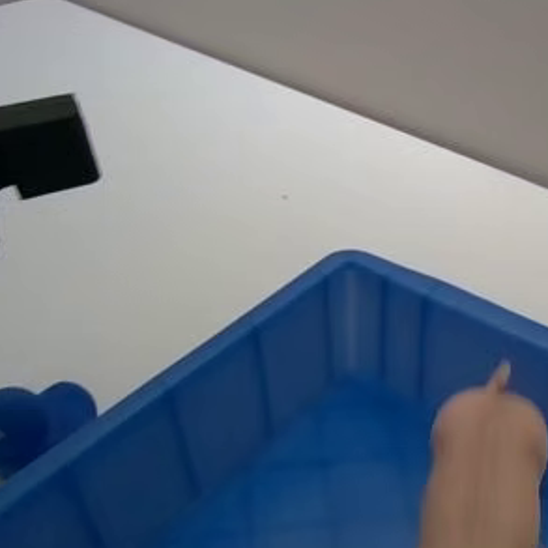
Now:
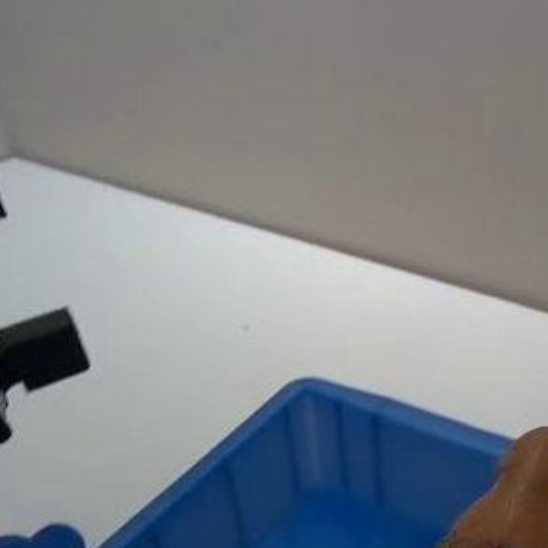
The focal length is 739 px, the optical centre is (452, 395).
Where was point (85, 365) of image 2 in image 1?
[95, 175]
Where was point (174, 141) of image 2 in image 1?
out of view
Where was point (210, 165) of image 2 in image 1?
[258, 16]
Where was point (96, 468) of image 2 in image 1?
[115, 329]
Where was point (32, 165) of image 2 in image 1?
[71, 4]
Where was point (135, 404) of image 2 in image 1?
[161, 266]
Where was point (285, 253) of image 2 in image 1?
[332, 122]
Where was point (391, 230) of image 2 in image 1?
[451, 106]
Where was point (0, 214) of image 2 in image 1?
out of view
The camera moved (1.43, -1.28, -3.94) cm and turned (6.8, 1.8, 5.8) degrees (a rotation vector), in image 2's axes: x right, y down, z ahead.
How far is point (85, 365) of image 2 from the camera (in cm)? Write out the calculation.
Same point in image 1: (95, 175)
Lens distortion: small
With the camera's turn undone = (95, 175) rotated by (-6.8, -1.8, -5.8) degrees = (59, 302)
Parallax in y = 302 - 365 = -63 px
Pixels from centre = 302 - 395 = -93 px
Depth = (focal length * move down - pixels from centre * move ahead) / parallax = (739 * (-1.28) - (-93) * (-3.94)) / (-63) = (-945.92 - 366.42) / (-63) = -1312.34 / (-63) = 20.8 cm
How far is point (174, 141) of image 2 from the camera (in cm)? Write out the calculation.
Same point in image 1: out of view, so can't triangulate
Depth ~ 70.5 cm
